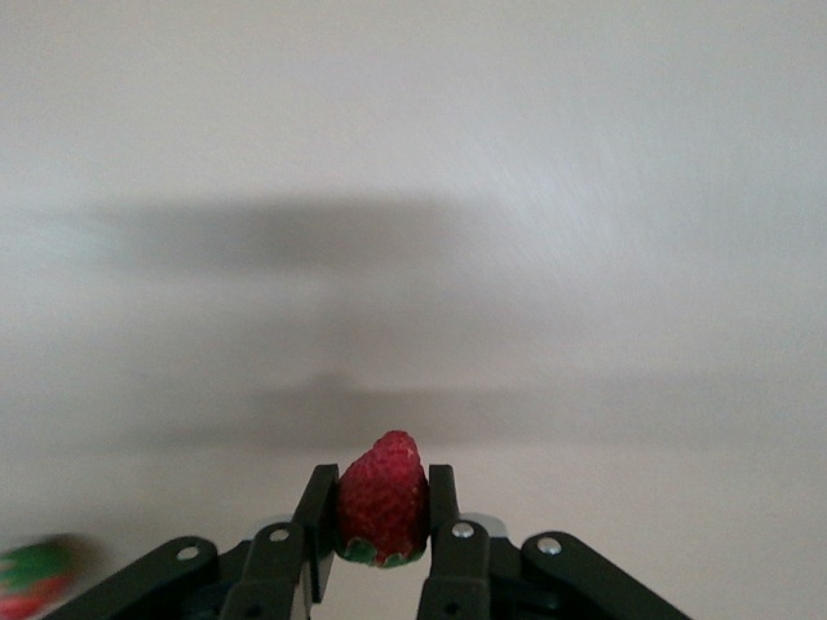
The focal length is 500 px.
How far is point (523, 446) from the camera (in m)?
0.236
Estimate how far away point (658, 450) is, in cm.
23.6
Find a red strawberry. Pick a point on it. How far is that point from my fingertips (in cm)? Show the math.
Where the fingertips would meet: pixel (383, 494), depth ≈ 16.4 cm
Red strawberry: pixel (383, 490), depth ≈ 14.0 cm
Forward = object depth - fingertip depth = 14.0 - 16.4 = -2.4 cm
Right of the fingertips ≈ 0.1 cm
Down from the fingertips ≈ -1.0 cm
Total distance = √(forward² + right² + down²) = √((-2.4)² + 0.1² + (-1.0)²) = 2.6 cm
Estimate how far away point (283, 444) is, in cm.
23.8
